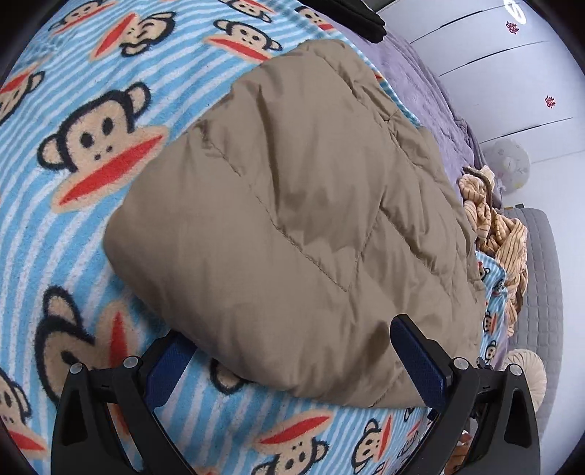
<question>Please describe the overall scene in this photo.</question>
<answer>A bunched, plain brown item that looks like fabric rests on a patterned surface. The surface has blue and pale wavy bands with red and dark markings. Dark, speckled shapes are visible along the lower edge of the view.</answer>
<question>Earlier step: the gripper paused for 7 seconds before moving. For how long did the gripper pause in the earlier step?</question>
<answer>7 seconds</answer>
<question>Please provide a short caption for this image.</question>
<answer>Bunched brown material on a patterned surface</answer>
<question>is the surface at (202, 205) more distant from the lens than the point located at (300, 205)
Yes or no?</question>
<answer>no</answer>
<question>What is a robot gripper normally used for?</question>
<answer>A robot gripper is normally used for grasping and holding objects.</answer>
